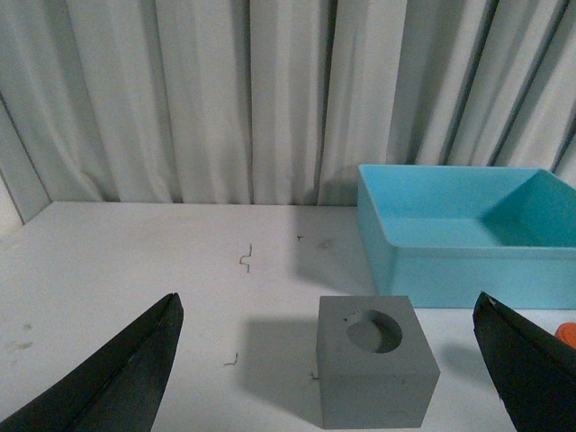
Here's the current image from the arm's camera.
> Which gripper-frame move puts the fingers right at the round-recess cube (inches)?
right: 2.4, down: 6.9, forward: 4.6
